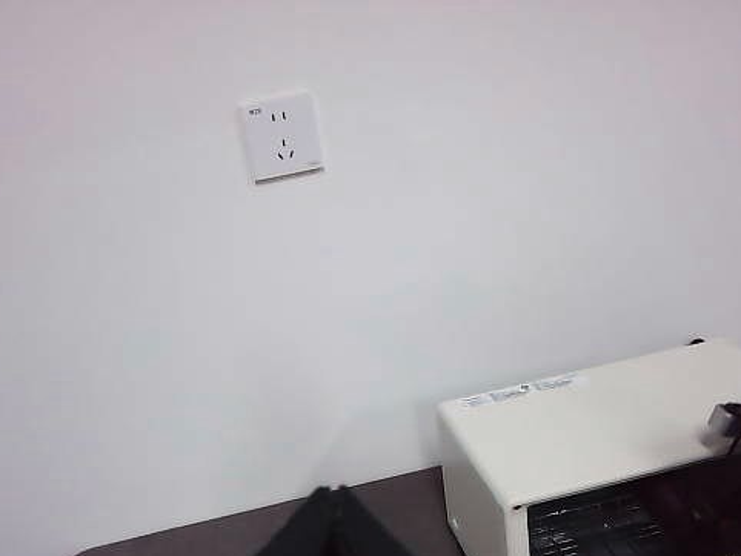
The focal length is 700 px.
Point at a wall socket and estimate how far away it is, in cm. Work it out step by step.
Position in the image: (282, 137)
Endpoints: (242, 144), (319, 129)
Size in the image = √((319 − 242)² + (144 − 129)²) = 78 px
True size ≈ 9.3 cm
Depth = focal length × true size / size in the image = 700 × 9.3 / 78 = 83.5 cm
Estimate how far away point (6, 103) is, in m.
0.77
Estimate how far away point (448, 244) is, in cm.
92.2
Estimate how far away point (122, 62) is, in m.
0.77
